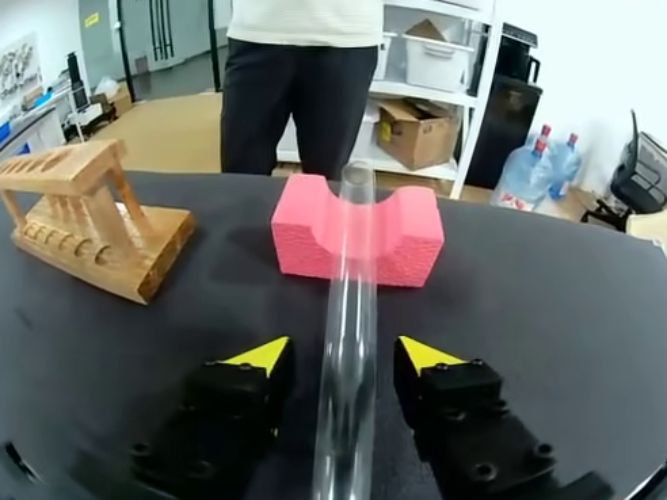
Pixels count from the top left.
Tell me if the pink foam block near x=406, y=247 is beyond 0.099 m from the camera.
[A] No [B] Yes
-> [B] Yes
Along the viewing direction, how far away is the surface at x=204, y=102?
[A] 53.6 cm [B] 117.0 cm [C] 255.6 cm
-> [C] 255.6 cm
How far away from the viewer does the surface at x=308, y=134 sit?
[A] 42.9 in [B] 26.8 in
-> [B] 26.8 in
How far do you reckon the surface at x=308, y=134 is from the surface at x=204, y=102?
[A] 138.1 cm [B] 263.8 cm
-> [B] 263.8 cm
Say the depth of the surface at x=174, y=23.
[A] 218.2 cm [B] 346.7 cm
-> [A] 218.2 cm
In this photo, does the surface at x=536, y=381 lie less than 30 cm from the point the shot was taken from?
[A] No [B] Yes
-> [B] Yes
